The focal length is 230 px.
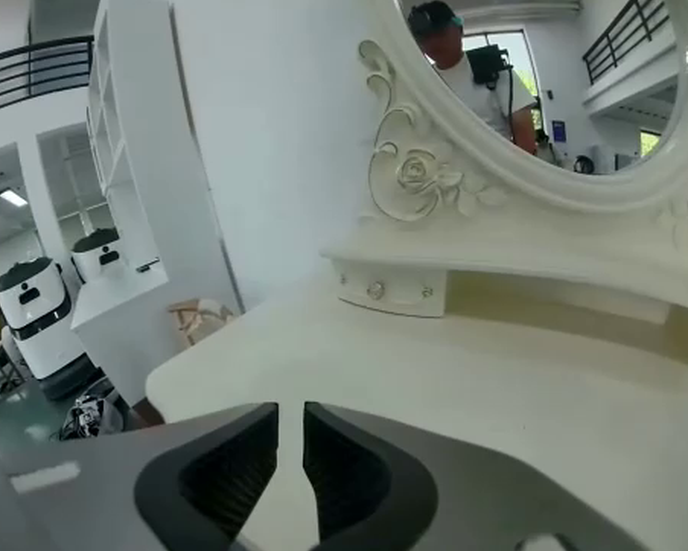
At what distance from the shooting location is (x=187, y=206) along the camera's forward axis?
737 mm

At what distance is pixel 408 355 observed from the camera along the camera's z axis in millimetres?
276

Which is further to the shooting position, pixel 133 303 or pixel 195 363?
pixel 133 303

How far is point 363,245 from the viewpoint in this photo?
0.385m

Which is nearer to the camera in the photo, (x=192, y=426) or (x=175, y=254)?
(x=192, y=426)

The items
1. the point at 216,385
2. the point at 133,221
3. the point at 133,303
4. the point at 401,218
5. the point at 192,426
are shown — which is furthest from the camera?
the point at 133,221

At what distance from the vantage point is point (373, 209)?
429 mm

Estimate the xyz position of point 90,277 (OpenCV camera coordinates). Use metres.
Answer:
(-2.122, -0.040, 1.234)

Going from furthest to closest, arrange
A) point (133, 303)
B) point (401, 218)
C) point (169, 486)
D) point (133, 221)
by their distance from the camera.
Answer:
1. point (133, 221)
2. point (133, 303)
3. point (401, 218)
4. point (169, 486)

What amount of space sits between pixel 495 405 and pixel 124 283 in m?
1.362

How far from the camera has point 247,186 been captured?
0.676 m

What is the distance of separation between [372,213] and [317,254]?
8.92 inches

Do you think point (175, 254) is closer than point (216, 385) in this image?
No

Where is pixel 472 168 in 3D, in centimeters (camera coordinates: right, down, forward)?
(19.8, -16.2, 32.8)

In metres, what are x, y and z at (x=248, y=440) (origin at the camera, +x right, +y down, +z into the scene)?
(-0.035, 0.064, 0.071)

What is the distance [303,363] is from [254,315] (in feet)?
0.550

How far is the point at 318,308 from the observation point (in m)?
0.401

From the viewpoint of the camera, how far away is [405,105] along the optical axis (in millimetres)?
337

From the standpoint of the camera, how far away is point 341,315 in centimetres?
37.0

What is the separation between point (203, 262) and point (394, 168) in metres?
0.791

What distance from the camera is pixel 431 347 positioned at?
0.929 feet

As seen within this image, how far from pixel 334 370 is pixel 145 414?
824mm

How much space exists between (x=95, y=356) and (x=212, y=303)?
1.618 feet
